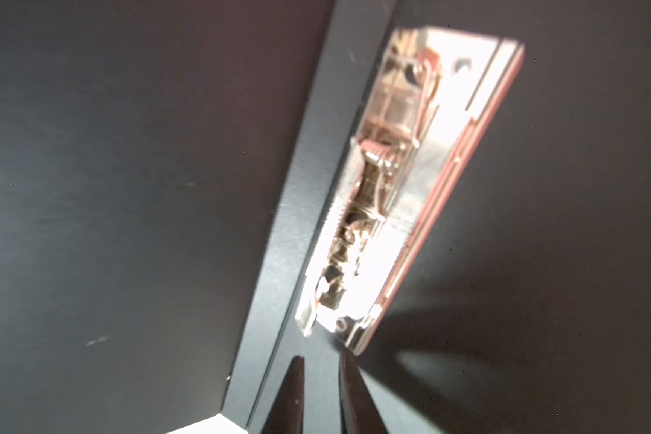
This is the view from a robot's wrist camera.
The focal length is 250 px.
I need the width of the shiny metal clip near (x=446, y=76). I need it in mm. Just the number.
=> 35
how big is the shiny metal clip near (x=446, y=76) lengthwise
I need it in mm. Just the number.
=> 111
